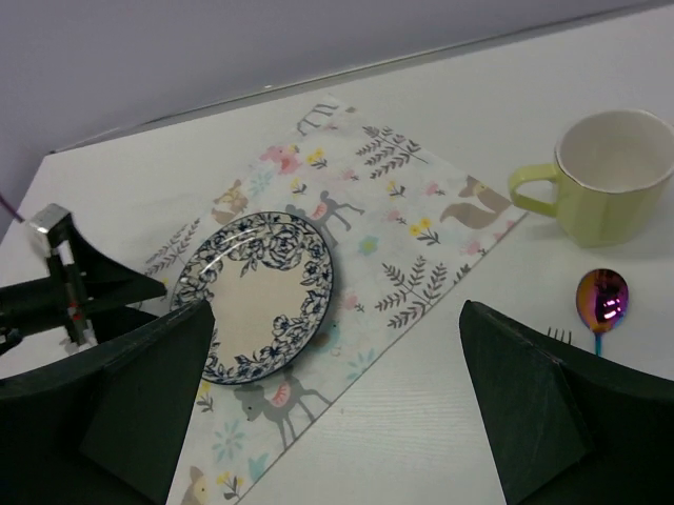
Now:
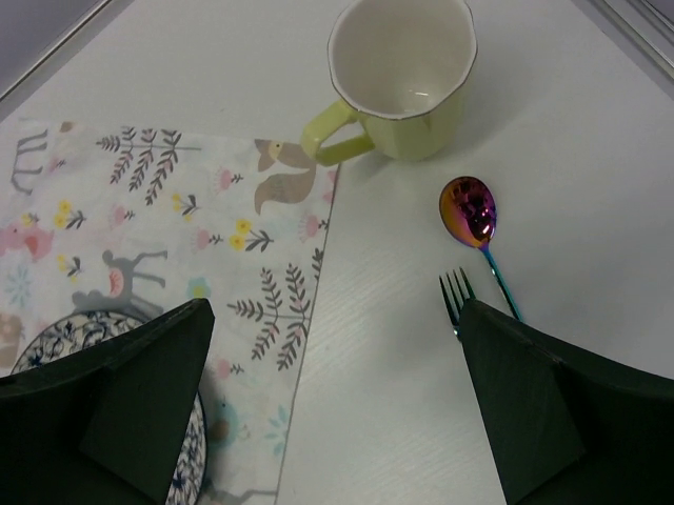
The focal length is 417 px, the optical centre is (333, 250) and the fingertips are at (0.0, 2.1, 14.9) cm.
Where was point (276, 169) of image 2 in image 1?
[471, 200]
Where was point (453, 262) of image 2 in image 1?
[566, 328]
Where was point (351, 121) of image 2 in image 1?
[553, 180]
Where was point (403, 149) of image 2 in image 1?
[578, 224]
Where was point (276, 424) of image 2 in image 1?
[361, 359]
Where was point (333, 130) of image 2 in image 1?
[537, 179]
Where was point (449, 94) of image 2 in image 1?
[636, 189]
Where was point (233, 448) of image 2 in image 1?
[321, 356]
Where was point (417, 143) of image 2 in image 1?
[591, 223]
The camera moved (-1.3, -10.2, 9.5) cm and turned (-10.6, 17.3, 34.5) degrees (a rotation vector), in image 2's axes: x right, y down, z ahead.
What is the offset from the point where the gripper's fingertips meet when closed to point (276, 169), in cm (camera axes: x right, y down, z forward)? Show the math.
Match in image 1: (471, 200)
Lens distortion: small
With the camera's turn undone = (471, 200) rotated by (10.6, -17.3, -34.5) degrees = (275, 92)
Disparity in y = 92 - 169 = -77 px
Pixels from centre = 92 - 250 = -158 px
Depth = (focal length * move down - pixels from centre * move ahead) / disparity = (417 * (-10.2) - (-158) * 9.5) / (-77) = (-4253.4 - (-1501)) / (-77) = -2752.4 / (-77) = 35.7 cm
Right of the camera = (x - centre x) * depth / focal length = (276 - 333) * 35.7 / 417 = -4.9 cm
Down from the camera = (y - centre y) * depth / focal length = (169 - 250) * 35.7 / 417 = -6.9 cm
From the fingertips = (right, down, depth) - fingertips = (-4.9, -6.9, 35.7) - (0.0, 2.1, 14.9) = (-4.9, -9.0, 20.8) cm
Between the fingers? no
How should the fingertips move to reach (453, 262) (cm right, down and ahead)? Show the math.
Match in image 1: (566, 328)
Lens distortion: small
With the camera's turn undone = (566, 328) rotated by (10.6, -17.3, -34.5) degrees = (410, 154)
Disparity in y = 154 - 262 = -108 px
Pixels from centre = 154 - 250 = -96 px
Depth = (focal length * move down - pixels from centre * move ahead) / disparity = (417 * (-10.2) - (-96) * 9.5) / (-108) = (-4253.4 - (-912)) / (-108) = -3341.4 / (-108) = 30.9 cm
Right of the camera = (x - centre x) * depth / focal length = (453 - 333) * 30.9 / 417 = 8.9 cm
Down from the camera = (y - centre y) * depth / focal length = (262 - 250) * 30.9 / 417 = 0.9 cm
From the fingertips = (right, down, depth) - fingertips = (8.9, 0.9, 30.9) - (0.0, 2.1, 14.9) = (8.9, -1.2, 16.0) cm
Between the fingers? no
